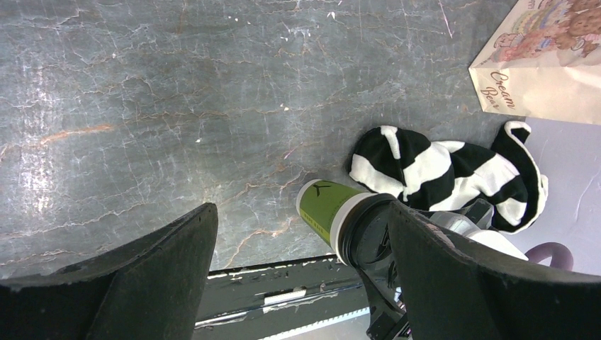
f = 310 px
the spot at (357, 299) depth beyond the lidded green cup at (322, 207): 180 mm
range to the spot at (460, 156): 561 mm
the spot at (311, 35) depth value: 366 mm
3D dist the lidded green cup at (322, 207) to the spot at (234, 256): 132 mm
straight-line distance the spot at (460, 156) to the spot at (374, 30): 292 mm
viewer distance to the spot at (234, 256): 390 mm
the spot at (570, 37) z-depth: 441 mm
